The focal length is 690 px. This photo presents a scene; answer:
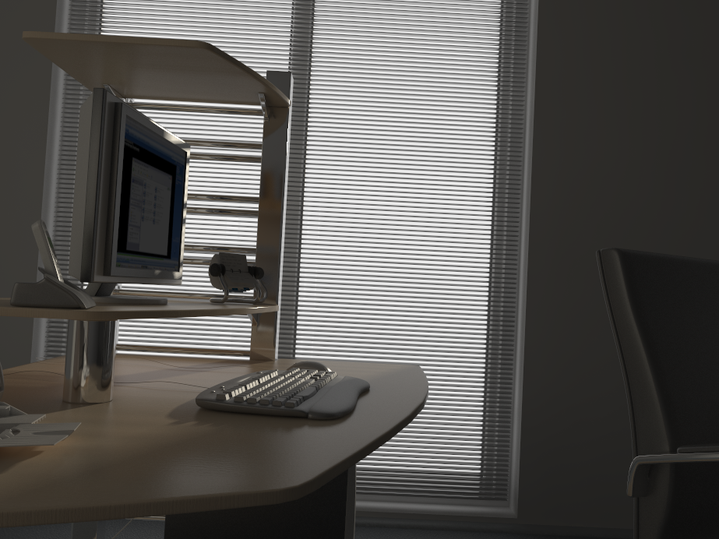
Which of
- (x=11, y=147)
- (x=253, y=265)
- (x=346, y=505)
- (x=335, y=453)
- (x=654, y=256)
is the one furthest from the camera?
(x=11, y=147)

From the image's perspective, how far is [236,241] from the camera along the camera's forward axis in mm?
2891

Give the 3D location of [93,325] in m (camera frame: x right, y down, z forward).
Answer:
(-0.45, 0.09, 1.17)

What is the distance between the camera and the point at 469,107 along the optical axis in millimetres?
2947

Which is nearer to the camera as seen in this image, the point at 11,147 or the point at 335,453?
the point at 335,453

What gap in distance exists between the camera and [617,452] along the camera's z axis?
2824 mm

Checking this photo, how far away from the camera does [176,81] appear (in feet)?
5.84

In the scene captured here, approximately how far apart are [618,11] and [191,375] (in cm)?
237

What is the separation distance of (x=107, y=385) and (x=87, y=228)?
1.05 ft

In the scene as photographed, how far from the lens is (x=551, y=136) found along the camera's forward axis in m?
2.86

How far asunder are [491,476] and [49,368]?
2.01m

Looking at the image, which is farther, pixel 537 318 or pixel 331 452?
pixel 537 318

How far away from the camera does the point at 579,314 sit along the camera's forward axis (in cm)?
284

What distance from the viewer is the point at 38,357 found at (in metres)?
2.88

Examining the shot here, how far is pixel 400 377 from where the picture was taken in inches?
68.2

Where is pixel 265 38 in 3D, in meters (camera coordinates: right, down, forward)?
(-0.42, -1.02, 3.04)

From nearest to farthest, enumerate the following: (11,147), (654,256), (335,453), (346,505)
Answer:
(335,453)
(654,256)
(346,505)
(11,147)

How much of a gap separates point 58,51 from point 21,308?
29.5 inches

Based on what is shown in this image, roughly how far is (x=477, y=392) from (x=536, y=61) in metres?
1.43

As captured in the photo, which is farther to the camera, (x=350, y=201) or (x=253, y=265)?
(x=350, y=201)

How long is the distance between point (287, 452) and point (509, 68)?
8.02ft

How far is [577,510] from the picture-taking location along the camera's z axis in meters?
2.82

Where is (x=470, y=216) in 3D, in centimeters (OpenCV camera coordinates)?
(49, -23, 303)
